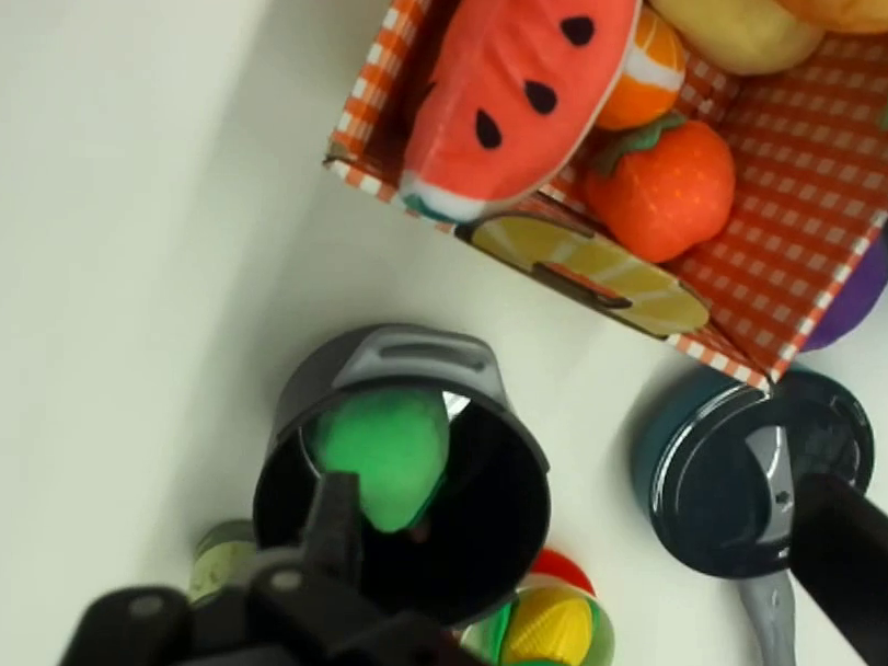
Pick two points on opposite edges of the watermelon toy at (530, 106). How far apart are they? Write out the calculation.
Physical size ≈ 4.7 cm
Edges: (432, 73), (592, 128)
Size in pixels = √((592 − 432)² + (128 − 73)²) = 169 px
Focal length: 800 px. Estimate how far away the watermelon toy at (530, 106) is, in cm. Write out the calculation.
Depth = focal length × physical size ÷ size in pixels = 800 × 4.7 ÷ 169 = 22.2 cm
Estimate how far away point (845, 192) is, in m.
0.278
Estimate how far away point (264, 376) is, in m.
0.366
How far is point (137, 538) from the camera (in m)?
0.387
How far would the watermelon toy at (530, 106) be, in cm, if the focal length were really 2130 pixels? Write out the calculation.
Depth = focal length × physical size ÷ size in pixels = 2130 × 4.7 ÷ 169 = 59.2 cm
